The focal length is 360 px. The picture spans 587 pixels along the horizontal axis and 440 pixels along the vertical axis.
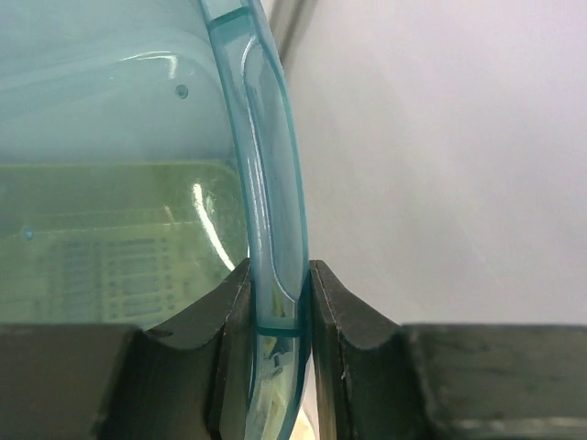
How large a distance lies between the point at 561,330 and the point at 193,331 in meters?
0.063

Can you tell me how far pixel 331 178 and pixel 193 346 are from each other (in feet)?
1.000

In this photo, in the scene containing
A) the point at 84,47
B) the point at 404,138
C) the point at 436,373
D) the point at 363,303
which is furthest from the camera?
the point at 404,138

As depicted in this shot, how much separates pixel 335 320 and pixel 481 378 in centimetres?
5.4

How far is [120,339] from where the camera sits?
0.036 meters

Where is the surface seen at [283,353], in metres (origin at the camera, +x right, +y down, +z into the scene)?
(-0.002, 0.043, 0.120)

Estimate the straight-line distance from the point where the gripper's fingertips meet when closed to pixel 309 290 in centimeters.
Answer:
2.8

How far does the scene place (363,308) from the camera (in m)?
0.092

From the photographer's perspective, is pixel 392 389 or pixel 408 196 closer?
pixel 392 389

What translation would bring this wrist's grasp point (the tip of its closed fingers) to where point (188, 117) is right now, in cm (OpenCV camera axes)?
(-4.9, -7.2, 3.5)

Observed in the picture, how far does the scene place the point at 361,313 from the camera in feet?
0.290

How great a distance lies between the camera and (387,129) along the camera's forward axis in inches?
10.57

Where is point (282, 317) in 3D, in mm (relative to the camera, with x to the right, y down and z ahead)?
(-2, 31, 120)

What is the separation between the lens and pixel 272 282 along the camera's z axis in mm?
120

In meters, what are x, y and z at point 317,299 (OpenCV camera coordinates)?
(0.008, 0.021, 0.102)

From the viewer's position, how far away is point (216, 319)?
0.084 m

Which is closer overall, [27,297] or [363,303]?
[363,303]

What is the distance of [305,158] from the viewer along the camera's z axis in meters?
0.390

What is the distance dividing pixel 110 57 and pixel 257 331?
5.70 inches

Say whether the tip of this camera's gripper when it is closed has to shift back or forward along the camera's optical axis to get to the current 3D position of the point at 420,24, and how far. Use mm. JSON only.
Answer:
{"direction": "forward", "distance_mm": 75}

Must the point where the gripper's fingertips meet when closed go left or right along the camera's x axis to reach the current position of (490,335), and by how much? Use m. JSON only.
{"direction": "right", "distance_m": 0.021}

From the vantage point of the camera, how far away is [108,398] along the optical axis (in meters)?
0.034

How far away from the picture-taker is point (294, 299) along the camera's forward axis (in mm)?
121

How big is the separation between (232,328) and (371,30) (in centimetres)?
25.9

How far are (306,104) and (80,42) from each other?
23.9cm

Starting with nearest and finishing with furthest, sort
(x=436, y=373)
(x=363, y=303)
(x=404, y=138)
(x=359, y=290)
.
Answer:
(x=436, y=373), (x=363, y=303), (x=404, y=138), (x=359, y=290)

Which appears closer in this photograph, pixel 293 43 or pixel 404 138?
pixel 404 138
